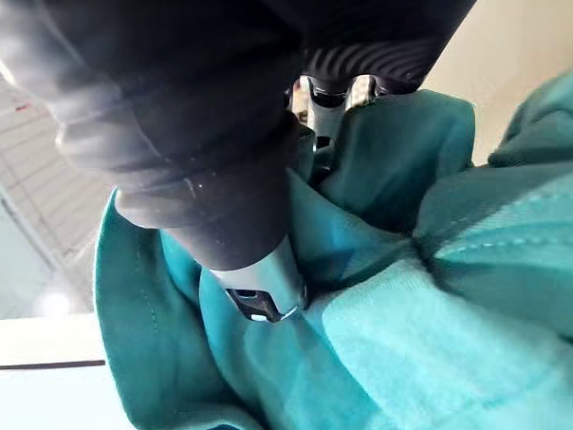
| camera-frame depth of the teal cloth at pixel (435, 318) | 7.8 cm. |
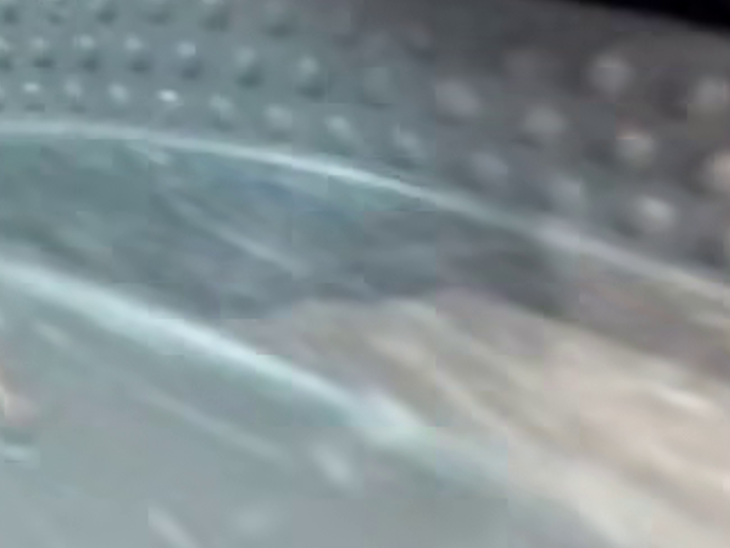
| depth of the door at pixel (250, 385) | 7.6 cm. |
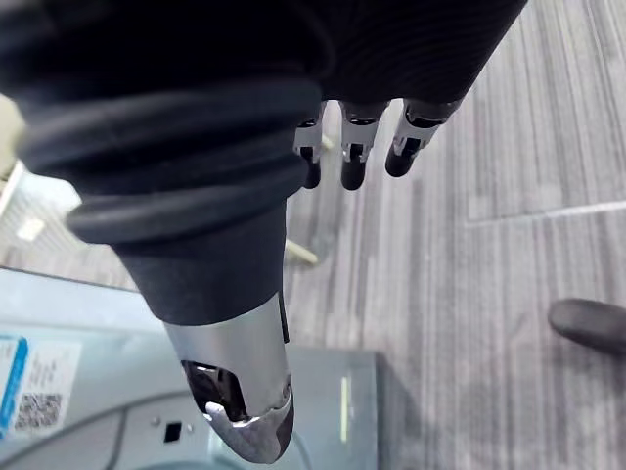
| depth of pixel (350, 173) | 18.7 cm. |
